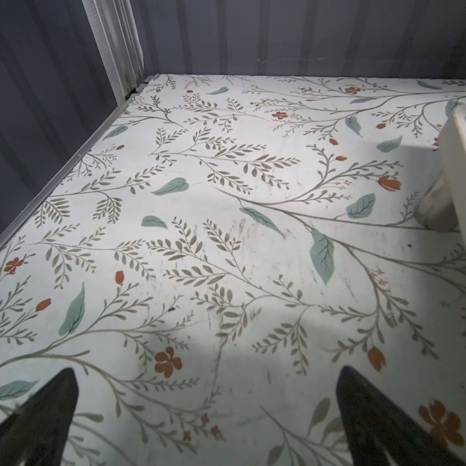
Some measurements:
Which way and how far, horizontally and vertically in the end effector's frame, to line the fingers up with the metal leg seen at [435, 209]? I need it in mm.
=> 148 millimetres to the right and 25 millimetres up
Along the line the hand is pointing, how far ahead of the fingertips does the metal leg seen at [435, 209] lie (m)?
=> 0.093 metres
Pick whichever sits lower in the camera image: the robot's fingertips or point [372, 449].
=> point [372, 449]
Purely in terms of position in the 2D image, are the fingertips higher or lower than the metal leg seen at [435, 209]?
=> lower
